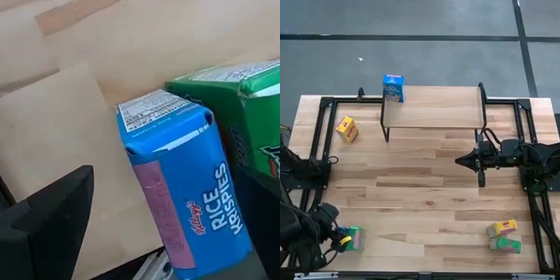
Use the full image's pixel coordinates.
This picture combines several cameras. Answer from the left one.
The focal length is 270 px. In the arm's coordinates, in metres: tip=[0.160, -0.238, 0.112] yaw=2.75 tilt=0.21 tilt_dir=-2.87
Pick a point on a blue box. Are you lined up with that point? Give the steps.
Blue box: pixel (184, 180)
Spot straight below the gripper: (167, 179)
Offset right in the picture ≈ 0.005 m
Offset up in the picture ≈ 0.001 m
Picture right, in the arm's axes = (cos(yaw), sin(yaw)) = (cos(2.75), sin(2.75)) = (-0.924, 0.382)
Picture up, in the arm's axes = (-sin(yaw), cos(yaw)) = (-0.382, -0.924)
Move = offset right × picture right + offset up × picture up = 0.005 × (-0.924, 0.382) + 0.001 × (-0.382, -0.924) = (-0.005, 0.001) m
Target = tip + move = (0.160, -0.238) + (-0.005, 0.001) = (0.155, -0.237) m
Length of the move = √((-0.005)² + 0.001²) = 0.005 m
Lined up (within 0.02 m)? 0.005 < 0.02, so yes
